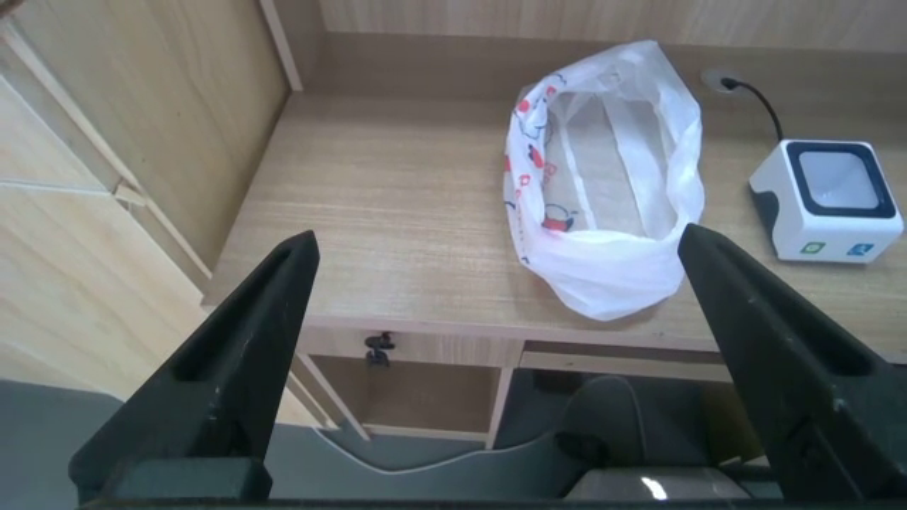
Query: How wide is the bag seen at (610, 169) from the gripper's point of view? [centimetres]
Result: 20.5cm
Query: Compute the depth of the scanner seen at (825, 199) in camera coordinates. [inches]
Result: 17.6in
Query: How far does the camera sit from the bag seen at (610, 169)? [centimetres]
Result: 54.3cm
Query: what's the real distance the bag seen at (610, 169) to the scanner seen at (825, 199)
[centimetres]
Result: 20.8cm
